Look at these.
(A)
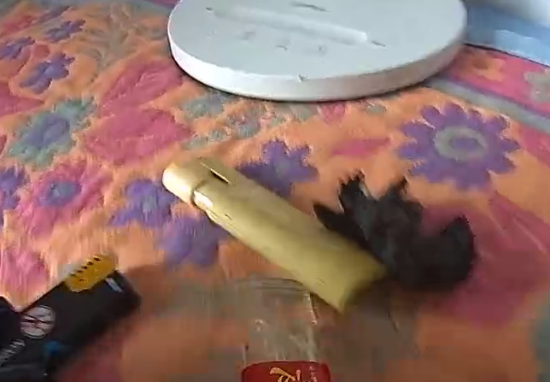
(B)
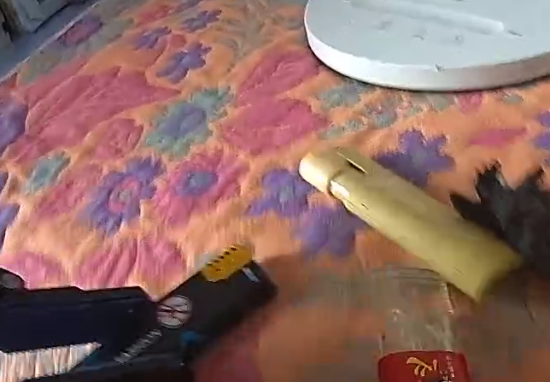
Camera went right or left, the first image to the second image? left
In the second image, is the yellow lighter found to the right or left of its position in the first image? right
